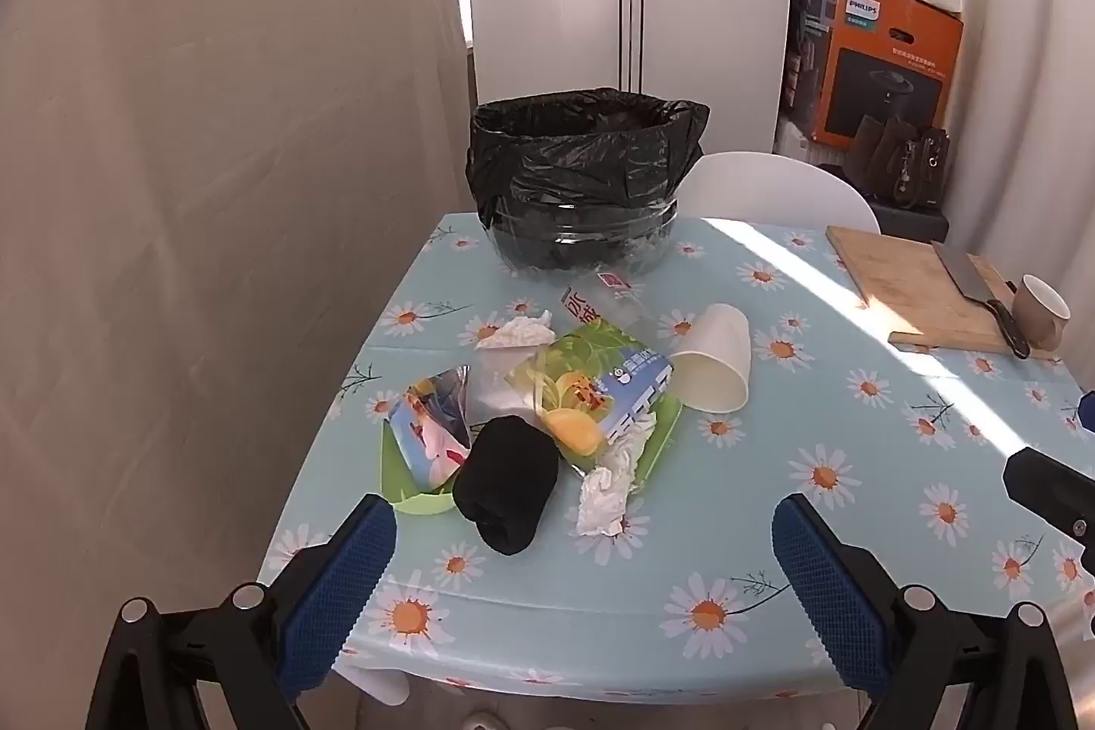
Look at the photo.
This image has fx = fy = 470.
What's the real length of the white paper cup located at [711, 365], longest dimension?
9.8 cm
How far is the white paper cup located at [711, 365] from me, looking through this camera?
37.7 cm
